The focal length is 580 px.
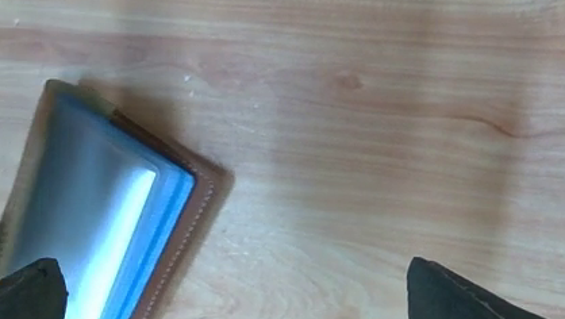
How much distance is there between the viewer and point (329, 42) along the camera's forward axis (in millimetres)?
217

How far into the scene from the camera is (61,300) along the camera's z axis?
0.141 metres

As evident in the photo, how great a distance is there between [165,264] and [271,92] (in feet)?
0.267

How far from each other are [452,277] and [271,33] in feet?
0.418

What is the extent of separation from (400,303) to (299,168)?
0.212 feet

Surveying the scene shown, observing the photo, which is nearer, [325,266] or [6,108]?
[325,266]

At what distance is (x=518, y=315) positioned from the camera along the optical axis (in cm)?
10.4

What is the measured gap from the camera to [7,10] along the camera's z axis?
0.809 ft

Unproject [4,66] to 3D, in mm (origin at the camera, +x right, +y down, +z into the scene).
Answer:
(-123, -41, 251)

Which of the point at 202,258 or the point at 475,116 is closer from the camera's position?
the point at 475,116

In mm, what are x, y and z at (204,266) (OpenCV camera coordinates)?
(-33, 45, 240)

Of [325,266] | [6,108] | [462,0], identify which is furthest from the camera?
[6,108]

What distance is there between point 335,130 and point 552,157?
2.91 inches

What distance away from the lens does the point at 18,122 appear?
25.3 cm

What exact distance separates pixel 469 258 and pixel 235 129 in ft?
0.328

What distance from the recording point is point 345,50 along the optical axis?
0.216 m

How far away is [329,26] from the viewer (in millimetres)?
216

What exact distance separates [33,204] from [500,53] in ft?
0.602

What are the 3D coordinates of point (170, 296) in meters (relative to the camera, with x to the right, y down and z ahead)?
(-0.049, 0.060, 0.246)

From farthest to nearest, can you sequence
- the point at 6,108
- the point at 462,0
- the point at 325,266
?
the point at 6,108, the point at 325,266, the point at 462,0

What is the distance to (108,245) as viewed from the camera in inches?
8.65

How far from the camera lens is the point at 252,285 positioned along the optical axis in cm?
23.6
